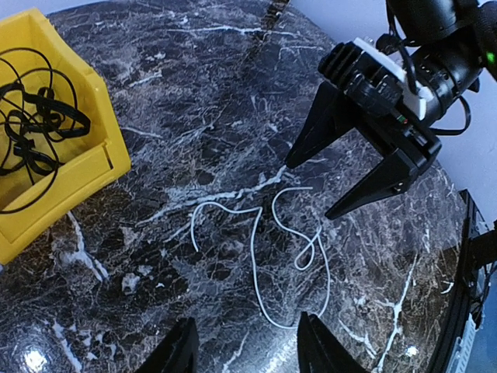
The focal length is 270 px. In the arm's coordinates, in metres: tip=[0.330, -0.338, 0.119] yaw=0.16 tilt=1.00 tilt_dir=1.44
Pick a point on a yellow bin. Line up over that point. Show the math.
Yellow bin: at (94, 166)
Spot straight below the gripper: (190, 326)
Gap right in the picture: about -0.084 m
Gap up in the picture: about 0.095 m
Picture right, in the arm's axes = (cos(yaw), sin(yaw)) = (cos(0.16), sin(0.16)) = (0.987, 0.159)
Picture up, in the arm's axes = (-sin(yaw), cos(yaw)) = (-0.159, 0.987)
Move = gap right * picture right + gap up * picture up = -0.084 * (0.987, 0.159) + 0.095 * (-0.159, 0.987) = (-0.098, 0.080) m
New position = tip + move = (0.330, -0.338) + (-0.098, 0.080) = (0.232, -0.258) m
Length of the move = sqrt((-0.098)^2 + 0.080^2) = 0.127 m
Lined up to begin with (within 0.02 m)? 0.127 >= 0.02, so no
